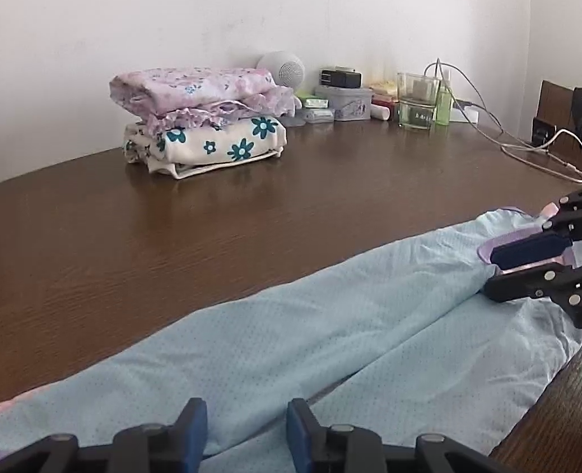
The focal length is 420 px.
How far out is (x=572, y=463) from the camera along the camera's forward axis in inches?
5.56

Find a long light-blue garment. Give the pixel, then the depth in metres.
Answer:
(304, 344), 0.199 metres

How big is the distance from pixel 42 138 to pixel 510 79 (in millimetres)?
1517

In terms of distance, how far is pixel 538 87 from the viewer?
1405 millimetres

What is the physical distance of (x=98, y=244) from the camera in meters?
0.30

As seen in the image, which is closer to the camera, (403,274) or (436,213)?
(403,274)

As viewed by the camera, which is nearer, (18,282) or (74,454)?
(74,454)

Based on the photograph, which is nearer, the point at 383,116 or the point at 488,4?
the point at 383,116

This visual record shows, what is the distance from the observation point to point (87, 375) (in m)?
0.17

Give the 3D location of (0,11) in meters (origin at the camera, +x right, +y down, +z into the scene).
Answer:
(-0.368, -0.330, 0.401)

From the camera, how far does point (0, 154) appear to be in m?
0.47

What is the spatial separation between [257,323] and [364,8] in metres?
0.84

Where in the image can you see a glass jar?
[417,101]

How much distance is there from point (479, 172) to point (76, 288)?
1.706 ft

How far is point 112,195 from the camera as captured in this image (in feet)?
1.30

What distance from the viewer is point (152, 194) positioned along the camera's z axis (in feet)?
1.31

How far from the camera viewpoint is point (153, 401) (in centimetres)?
16.1

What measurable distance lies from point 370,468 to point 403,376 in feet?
0.36

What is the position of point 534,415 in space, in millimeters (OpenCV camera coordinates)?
(125, 82, 169)
